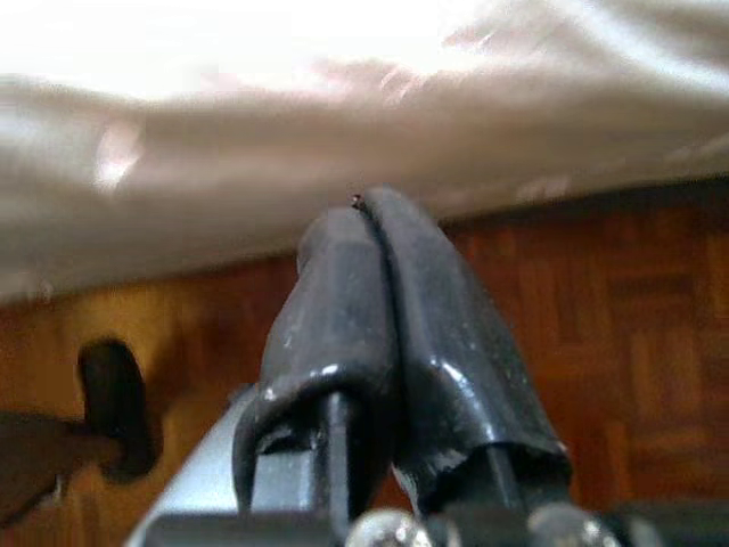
Prompt: the depth at the surface at x=432, y=120?
Response: approx. 7.4 inches

Prompt: Can you measure the surface at x=432, y=120 to the surface at x=168, y=119?
Response: approx. 4.3 inches

Prompt: Please report the distance between the lens and the surface at x=285, y=100.
Response: approx. 7.1 inches

Prompt: Depth of the surface at x=125, y=123 from the viewer?
Response: approx. 7.5 inches

Prompt: quick q: the surface at x=611, y=27 under 3 inches from the cam? Answer yes or no.
Response: no

